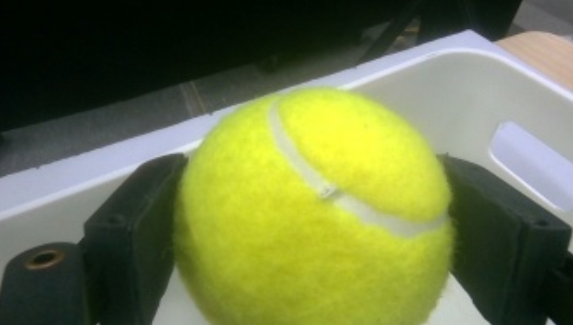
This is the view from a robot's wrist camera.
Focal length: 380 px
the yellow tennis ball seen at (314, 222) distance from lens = 0.072 m
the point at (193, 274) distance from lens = 0.081 m
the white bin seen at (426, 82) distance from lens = 0.163 m
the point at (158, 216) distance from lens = 0.077 m
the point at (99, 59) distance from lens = 0.998 m
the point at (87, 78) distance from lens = 1.031 m
